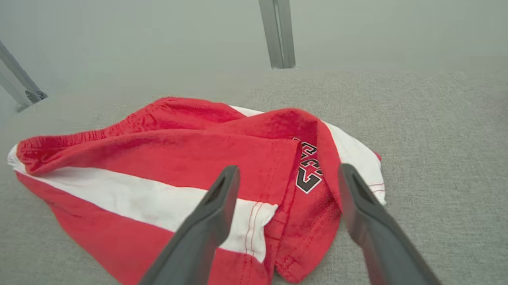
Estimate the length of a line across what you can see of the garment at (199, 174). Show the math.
True size ≈ 18.6 cm
Endpoints: (106, 268), (261, 112)
Size in the image = sqrt((261 - 106)^2 + (268 - 112)^2) = 220 px
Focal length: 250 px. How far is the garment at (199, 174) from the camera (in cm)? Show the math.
Distance = focal length * true size / size in the image = 250 * 18.6 / 220 = 21.1 cm
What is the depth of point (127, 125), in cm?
28.1
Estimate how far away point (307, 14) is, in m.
0.626
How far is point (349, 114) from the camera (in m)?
0.291
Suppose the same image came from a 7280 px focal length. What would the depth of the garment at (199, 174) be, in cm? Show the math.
Distance = focal length * true size / size in the image = 7280 * 18.6 / 220 = 615.5 cm
